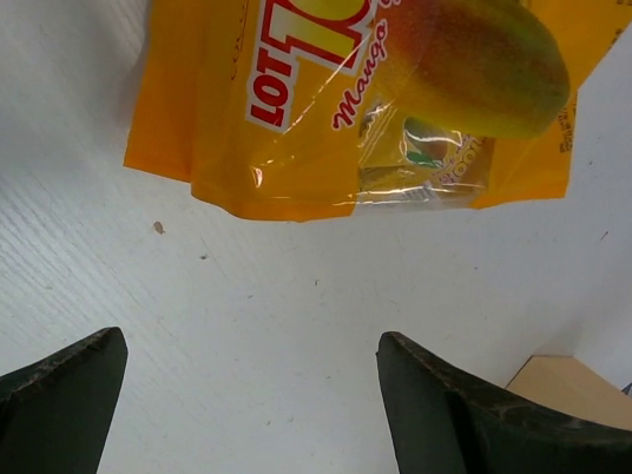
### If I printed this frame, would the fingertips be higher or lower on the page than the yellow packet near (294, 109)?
Lower

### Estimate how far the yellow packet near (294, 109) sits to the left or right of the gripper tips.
Right: 0.5 inches

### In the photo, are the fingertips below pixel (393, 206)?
Yes

